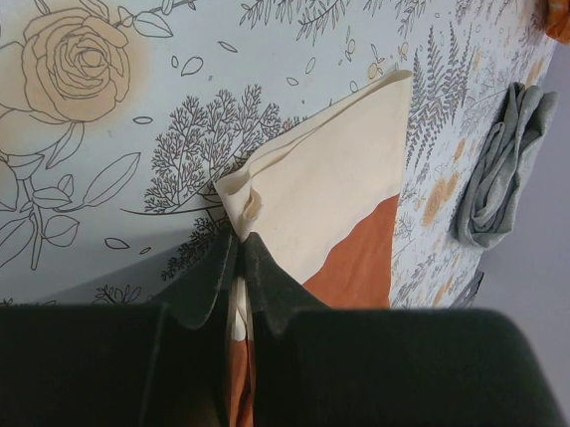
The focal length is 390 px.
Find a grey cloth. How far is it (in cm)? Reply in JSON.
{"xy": [502, 172], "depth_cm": 40.2}
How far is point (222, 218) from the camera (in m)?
0.15
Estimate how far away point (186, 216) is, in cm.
13.3
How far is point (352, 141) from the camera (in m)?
0.20
